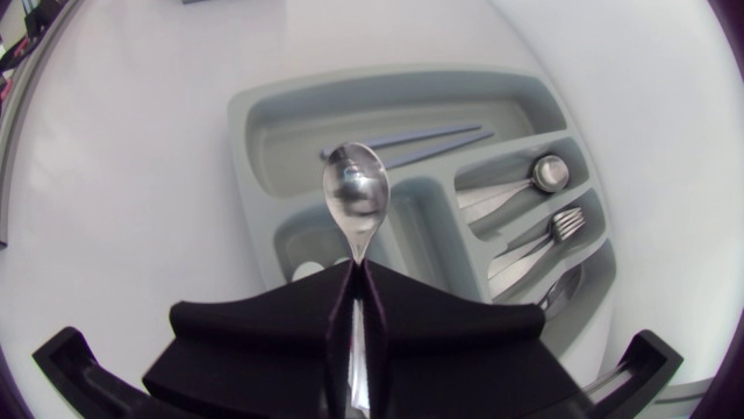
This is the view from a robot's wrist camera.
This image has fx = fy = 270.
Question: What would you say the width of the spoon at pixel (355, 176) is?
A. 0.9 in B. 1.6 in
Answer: A.

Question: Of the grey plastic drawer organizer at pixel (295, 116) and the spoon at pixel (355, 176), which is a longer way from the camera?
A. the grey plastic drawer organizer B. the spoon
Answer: A.

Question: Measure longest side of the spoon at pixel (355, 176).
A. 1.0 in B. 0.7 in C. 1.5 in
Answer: C.

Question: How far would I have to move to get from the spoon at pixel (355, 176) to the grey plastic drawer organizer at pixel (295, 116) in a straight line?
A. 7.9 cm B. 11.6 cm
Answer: B.

